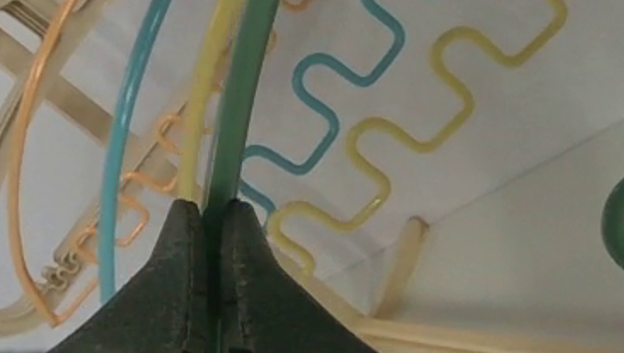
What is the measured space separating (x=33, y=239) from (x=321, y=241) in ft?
1.146

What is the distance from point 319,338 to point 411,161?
702 millimetres

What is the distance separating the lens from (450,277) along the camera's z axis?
2.517 ft

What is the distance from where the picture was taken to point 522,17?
66.3 cm

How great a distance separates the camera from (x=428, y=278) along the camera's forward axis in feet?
2.583

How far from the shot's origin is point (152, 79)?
0.700 meters

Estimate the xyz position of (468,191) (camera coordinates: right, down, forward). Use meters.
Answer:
(0.162, 0.015, 0.806)

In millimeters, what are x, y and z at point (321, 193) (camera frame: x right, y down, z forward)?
(8, 18, 811)

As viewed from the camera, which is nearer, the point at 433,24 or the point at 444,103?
the point at 433,24

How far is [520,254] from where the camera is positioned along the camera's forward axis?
0.722m

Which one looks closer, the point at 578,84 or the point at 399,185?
the point at 578,84

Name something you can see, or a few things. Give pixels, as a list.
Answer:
- orange hanger [17, 128]

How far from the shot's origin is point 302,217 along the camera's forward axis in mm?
835

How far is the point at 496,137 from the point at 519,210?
75mm

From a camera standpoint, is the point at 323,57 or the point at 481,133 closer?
the point at 323,57

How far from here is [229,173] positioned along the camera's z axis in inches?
5.73

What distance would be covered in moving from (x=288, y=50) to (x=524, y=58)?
214 mm

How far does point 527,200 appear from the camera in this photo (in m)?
0.758
